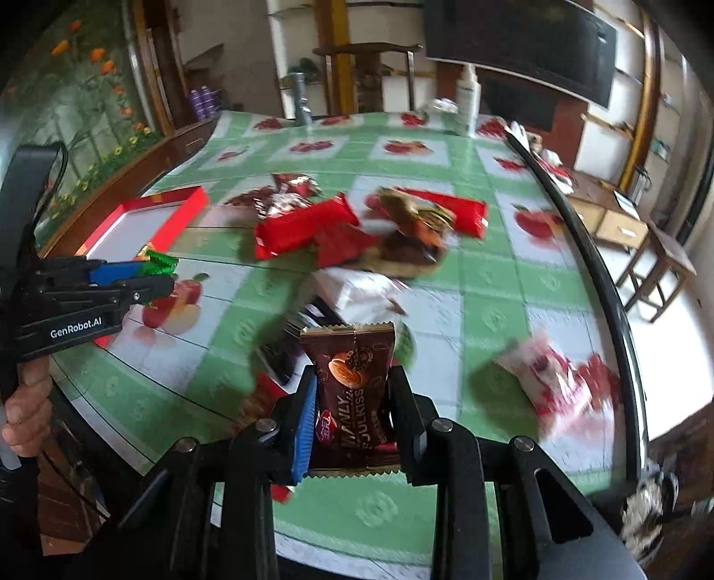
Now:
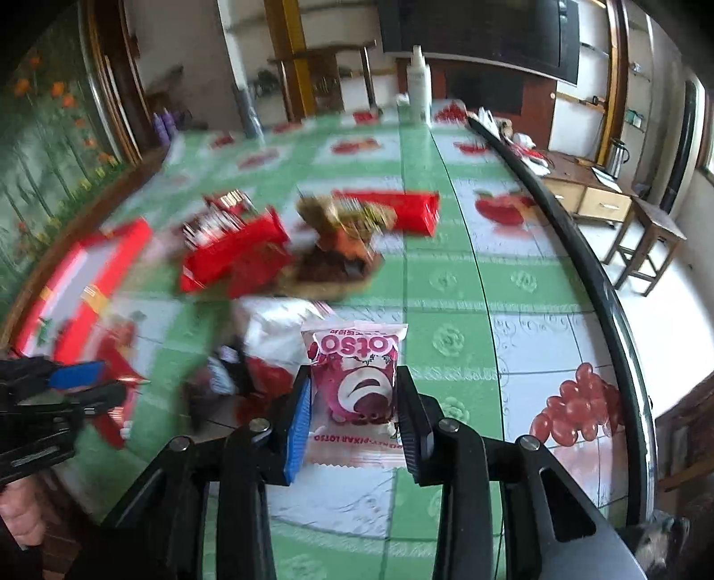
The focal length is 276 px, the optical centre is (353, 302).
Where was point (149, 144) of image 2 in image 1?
[185, 119]
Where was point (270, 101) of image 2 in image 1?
[310, 90]
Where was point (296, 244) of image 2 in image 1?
[370, 228]
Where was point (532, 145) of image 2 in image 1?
[559, 163]
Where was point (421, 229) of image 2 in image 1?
[471, 231]
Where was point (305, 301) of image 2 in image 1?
[385, 277]
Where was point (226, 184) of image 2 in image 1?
[279, 166]
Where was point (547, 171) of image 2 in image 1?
[571, 189]
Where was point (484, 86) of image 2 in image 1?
[518, 99]
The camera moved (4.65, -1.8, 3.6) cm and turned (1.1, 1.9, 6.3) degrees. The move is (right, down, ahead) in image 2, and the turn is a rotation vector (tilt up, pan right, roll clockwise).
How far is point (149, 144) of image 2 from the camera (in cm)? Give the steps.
In image 1: (185, 119)
Lens distortion: too large to triangulate
Depth ≈ 113.1 cm
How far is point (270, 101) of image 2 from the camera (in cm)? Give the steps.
In image 1: (310, 90)
Lens distortion: too large to triangulate
Depth ≈ 119.8 cm
